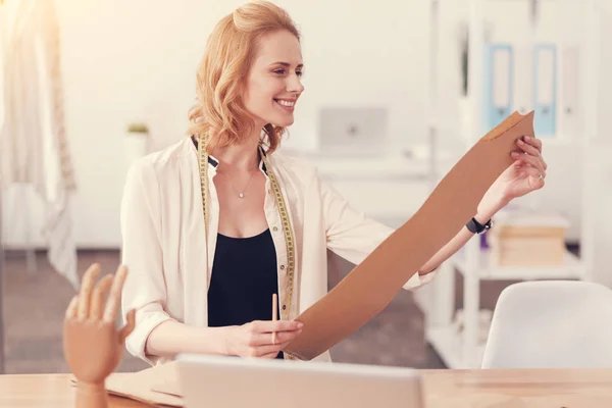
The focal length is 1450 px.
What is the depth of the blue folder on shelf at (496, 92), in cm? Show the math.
Edges: (497, 43), (497, 124)
Physical size ≈ 23.9 cm
Size in pixels = 124 - 43 = 81 px
Distance from the camera = focal length · physical size / size in pixels = 1450 · 23.9 / 81 = 427.8 cm
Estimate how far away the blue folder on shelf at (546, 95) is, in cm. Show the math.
Edges: (544, 43), (544, 136)
Physical size ≈ 27.7 cm
Size in pixels = 136 - 43 = 93 px
Distance from the camera = focal length · physical size / size in pixels = 1450 · 27.7 / 93 = 431.9 cm
